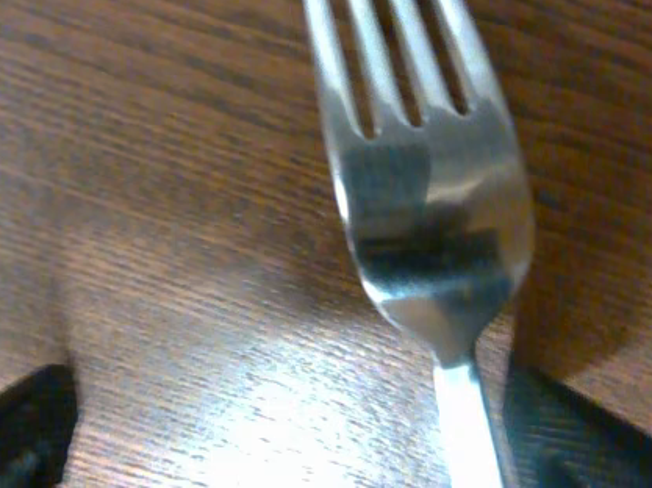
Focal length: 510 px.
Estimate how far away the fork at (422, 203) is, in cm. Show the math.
True size ≈ 2.7 cm
Edge pixels: (342, 221), (526, 182)
Apparent size = √((526 − 342)² + (221 − 182)²) = 188 px
Distance from the camera = focal length × true size / apparent size = 510 × 2.7 / 188 = 7.3 cm
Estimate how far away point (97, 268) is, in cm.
9.2
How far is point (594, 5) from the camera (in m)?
0.080
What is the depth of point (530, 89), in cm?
8.3
